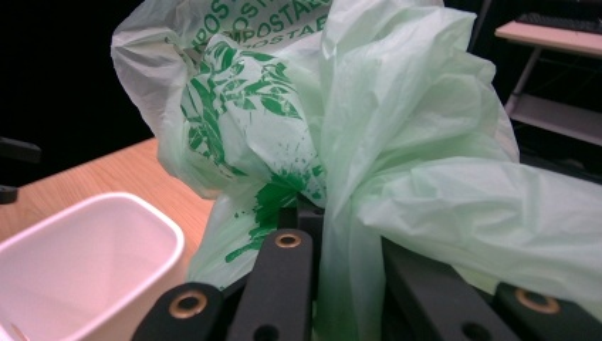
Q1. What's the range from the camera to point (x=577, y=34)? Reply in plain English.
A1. That's 122.5 centimetres.

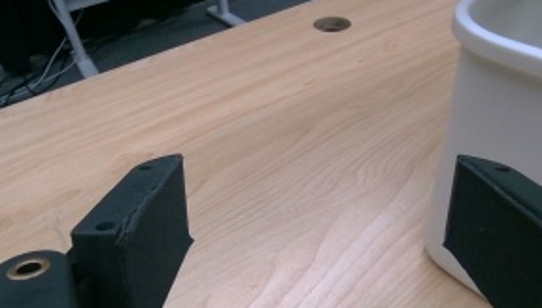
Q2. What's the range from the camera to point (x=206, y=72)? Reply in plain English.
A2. That's 47.3 centimetres.

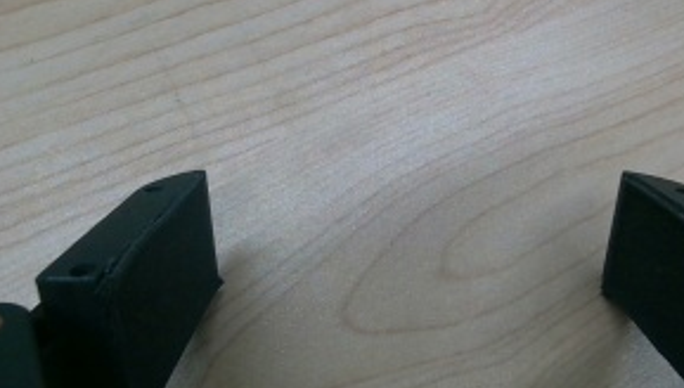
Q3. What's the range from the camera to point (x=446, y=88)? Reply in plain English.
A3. That's 12.2 centimetres.

